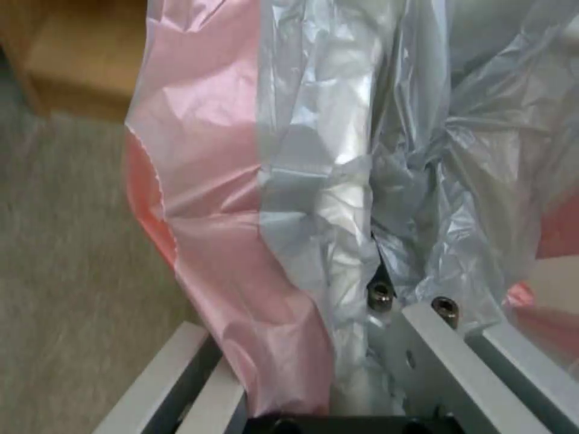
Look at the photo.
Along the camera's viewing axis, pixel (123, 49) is 42.7cm out.
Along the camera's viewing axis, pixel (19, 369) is 32.2cm out.
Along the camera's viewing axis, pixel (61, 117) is 42.5cm out.
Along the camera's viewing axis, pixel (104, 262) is 38.2cm out.
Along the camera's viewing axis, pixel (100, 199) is 40.8cm out.
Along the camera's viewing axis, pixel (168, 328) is 37.6cm out.
